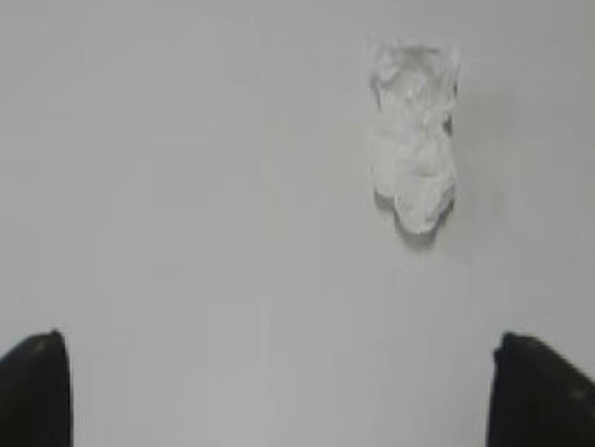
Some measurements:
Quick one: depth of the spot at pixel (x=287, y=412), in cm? 34.4 cm.
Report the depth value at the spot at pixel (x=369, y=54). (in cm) 43.9 cm.
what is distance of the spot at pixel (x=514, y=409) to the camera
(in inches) 4.3 in.
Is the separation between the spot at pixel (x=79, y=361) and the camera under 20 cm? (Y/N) N.
